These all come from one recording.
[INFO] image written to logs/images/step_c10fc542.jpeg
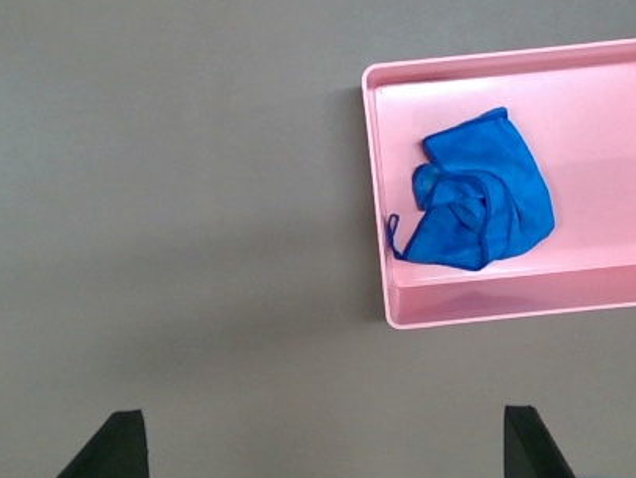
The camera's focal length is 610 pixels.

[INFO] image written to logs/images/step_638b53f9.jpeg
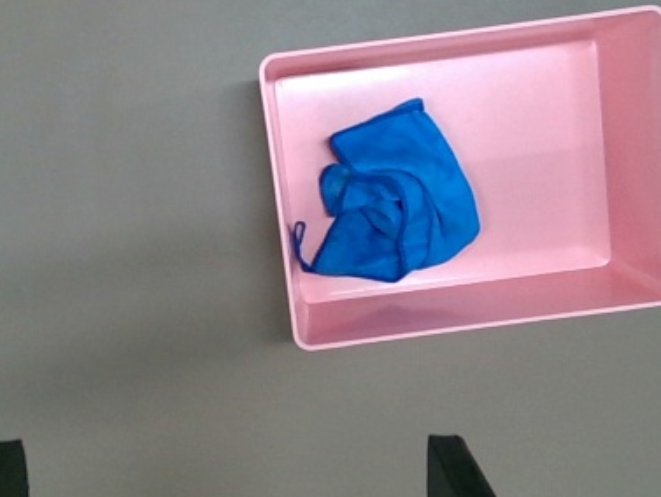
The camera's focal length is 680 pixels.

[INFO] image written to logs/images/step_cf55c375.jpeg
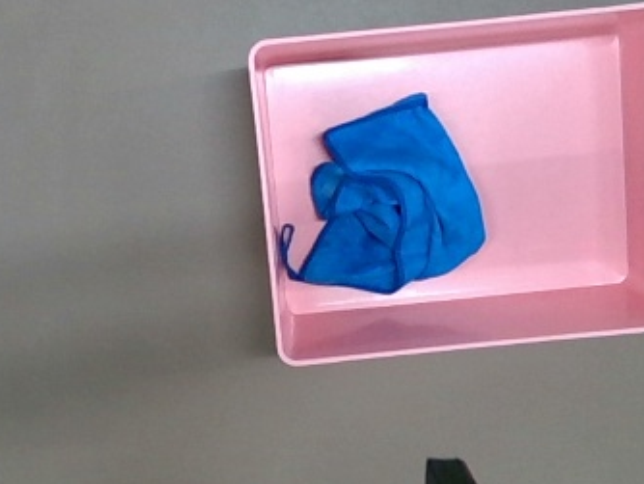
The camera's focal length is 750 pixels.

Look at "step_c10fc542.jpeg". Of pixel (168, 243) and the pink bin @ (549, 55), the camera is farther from pixel (168, 243).
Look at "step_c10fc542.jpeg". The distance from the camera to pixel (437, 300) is 617 millimetres.
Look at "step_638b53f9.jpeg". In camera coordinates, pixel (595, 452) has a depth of 719 millimetres.
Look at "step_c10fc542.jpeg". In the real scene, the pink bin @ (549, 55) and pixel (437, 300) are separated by 262 millimetres, point to point.
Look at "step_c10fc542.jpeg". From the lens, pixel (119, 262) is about 684 millimetres away.
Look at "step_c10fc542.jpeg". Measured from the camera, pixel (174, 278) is 681 millimetres away.
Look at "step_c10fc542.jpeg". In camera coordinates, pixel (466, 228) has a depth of 616 millimetres.
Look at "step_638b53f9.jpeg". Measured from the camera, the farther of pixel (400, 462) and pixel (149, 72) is pixel (400, 462).
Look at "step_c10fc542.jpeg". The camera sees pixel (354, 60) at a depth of 615 millimetres.
